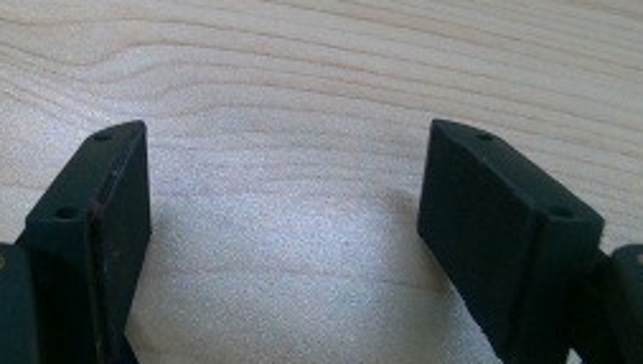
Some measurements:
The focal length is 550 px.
What's the depth of the surface at (x=331, y=311) in this frame in cm? Leave out the unit.
10.4
If I'm looking through this camera, how far away is the surface at (x=288, y=3) in cm? Leave out the unit.
13.5
How much distance lies between the surface at (x=224, y=44) and the surface at (x=288, y=3), point to point in cm? Leave out the unit.
2.0
depth of the surface at (x=24, y=174)
Measure in cm. Leave out the unit.
10.6
Could you estimate how far the surface at (x=334, y=263) is from the camera in cm? Leave out the unit.
10.8
Can you tell how far the surface at (x=224, y=54) is from the camera in cm? Leave out the unit.
12.5
